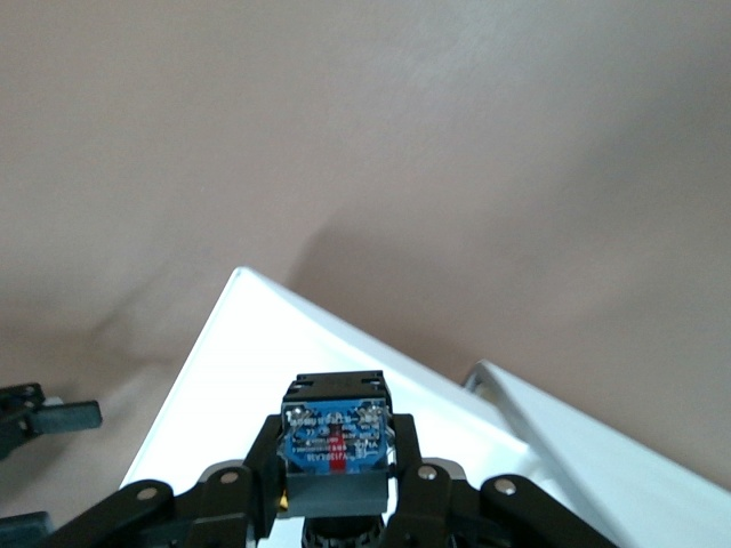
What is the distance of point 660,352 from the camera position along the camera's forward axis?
369 mm

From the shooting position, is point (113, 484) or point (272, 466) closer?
point (272, 466)

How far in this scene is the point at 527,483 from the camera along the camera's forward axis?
0.108m

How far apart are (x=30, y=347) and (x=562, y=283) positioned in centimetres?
45.6

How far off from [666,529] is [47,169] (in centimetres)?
47.6

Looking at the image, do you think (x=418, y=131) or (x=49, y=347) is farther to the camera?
(x=49, y=347)

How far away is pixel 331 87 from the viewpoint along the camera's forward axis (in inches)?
13.68

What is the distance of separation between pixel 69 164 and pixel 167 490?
1.137ft

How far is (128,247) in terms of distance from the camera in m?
0.366

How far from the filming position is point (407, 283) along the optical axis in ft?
1.199

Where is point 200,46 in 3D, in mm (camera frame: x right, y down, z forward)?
(-132, -181, 345)

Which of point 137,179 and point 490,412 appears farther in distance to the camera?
point 137,179

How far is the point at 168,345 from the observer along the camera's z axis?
14.78 inches

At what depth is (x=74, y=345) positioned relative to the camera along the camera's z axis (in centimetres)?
37.7

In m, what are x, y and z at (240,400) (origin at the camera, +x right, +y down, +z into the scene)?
(-0.097, 0.094, 0.333)

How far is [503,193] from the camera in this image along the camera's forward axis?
355 millimetres

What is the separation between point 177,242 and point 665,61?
0.414m
